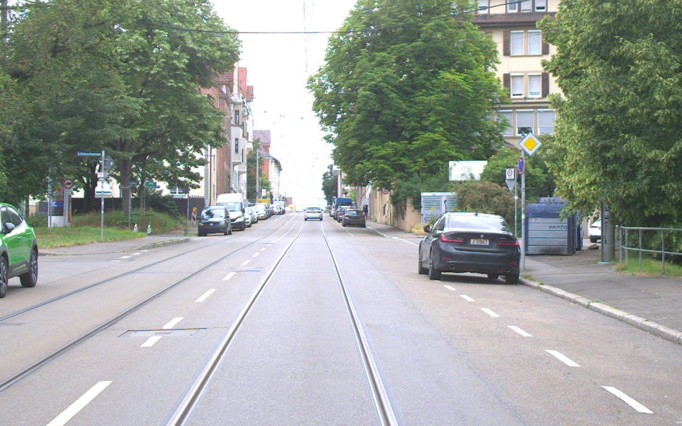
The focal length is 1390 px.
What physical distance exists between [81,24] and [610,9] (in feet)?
92.9

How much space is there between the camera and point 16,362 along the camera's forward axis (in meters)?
13.2

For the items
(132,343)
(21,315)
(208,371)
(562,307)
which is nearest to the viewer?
(208,371)

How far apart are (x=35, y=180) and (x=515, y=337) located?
128 ft

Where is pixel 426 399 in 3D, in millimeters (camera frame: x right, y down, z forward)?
(661, 1430, 10772)

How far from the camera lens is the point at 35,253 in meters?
23.7

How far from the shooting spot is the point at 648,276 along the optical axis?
91.3ft

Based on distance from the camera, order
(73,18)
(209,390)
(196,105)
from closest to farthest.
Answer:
(209,390)
(73,18)
(196,105)

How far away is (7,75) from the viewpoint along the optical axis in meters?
48.7

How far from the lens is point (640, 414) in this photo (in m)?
10.6

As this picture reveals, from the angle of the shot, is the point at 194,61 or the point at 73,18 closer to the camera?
the point at 73,18

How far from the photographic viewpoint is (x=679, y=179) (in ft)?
84.3

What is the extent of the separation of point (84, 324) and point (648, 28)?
1464 centimetres

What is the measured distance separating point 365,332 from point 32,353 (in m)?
4.00

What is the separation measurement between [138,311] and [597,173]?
16.2m

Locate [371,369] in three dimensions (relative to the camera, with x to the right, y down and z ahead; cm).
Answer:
(28, 141, 1259)

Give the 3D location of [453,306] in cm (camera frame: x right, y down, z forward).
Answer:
(169, 139, 2091)

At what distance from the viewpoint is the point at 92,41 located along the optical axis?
53.0 m

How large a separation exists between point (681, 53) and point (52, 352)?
1454cm

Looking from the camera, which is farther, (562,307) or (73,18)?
(73,18)

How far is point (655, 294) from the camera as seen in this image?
22.7m

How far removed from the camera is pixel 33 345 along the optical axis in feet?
48.0
